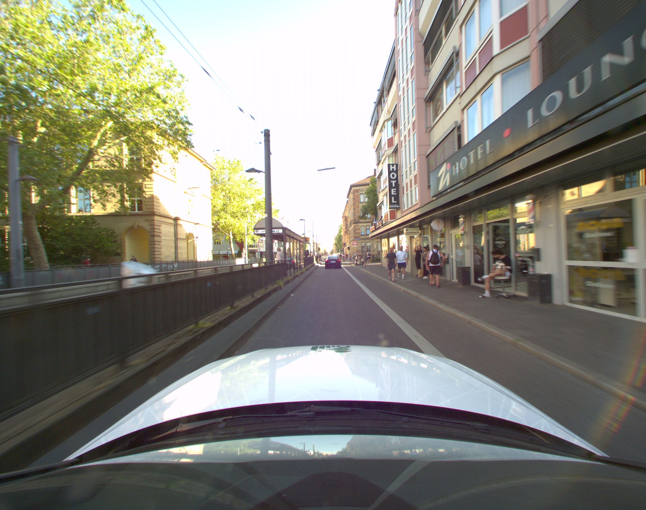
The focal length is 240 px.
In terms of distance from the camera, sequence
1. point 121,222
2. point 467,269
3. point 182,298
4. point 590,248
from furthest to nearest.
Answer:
1. point 121,222
2. point 467,269
3. point 590,248
4. point 182,298

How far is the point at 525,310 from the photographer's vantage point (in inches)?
223

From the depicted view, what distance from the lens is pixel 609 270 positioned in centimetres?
565

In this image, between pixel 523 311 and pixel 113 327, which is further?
pixel 523 311

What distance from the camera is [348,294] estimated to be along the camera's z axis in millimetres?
9296

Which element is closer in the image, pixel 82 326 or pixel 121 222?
pixel 82 326

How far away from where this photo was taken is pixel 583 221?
5.87 metres

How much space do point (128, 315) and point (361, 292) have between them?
26.6ft

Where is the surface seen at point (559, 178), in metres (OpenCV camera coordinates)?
(5.36, -1.71, 5.58)

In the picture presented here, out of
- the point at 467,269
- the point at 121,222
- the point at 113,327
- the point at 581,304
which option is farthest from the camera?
the point at 121,222

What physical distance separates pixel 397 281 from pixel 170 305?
11.1 metres

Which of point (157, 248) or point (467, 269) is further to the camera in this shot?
point (157, 248)

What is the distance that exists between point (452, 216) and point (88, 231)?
32.0m

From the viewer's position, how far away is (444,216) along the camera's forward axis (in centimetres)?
1131

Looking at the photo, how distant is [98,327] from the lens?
228cm

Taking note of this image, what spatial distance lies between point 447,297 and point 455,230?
409cm

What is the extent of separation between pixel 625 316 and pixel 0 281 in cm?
1914

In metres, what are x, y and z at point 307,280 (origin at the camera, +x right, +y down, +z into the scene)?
(-1.20, 1.64, 14.74)

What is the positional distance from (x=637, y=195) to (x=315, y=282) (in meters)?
11.8

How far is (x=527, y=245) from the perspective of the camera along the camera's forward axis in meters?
6.84

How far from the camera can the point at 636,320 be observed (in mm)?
4370

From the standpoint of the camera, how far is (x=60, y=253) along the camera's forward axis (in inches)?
834

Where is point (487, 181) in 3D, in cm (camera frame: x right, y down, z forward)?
(440, -195, 666)
